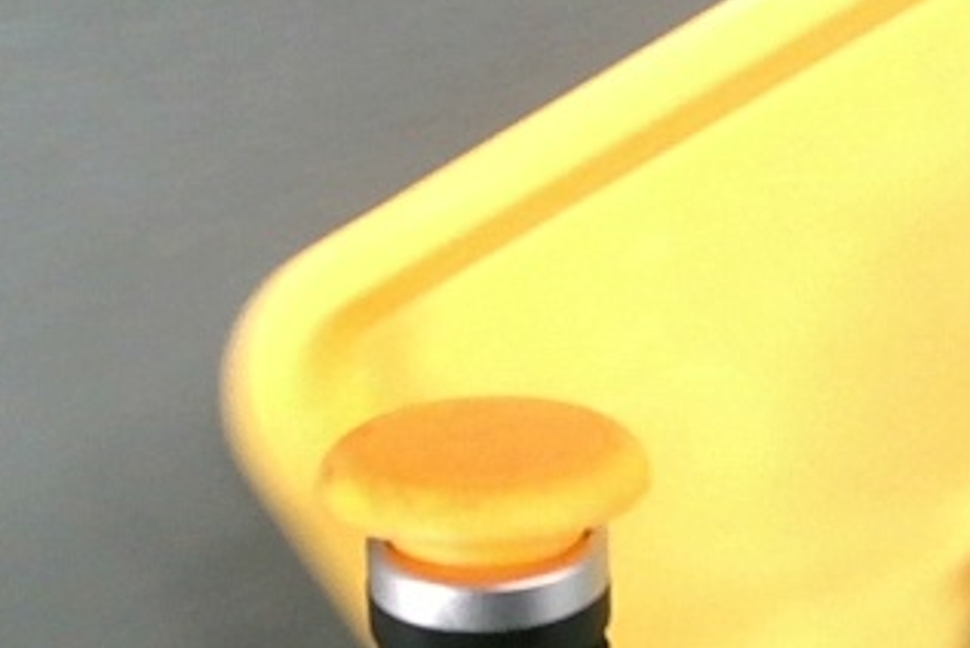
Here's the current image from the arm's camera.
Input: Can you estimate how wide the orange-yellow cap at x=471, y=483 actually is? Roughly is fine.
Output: 0.04 m
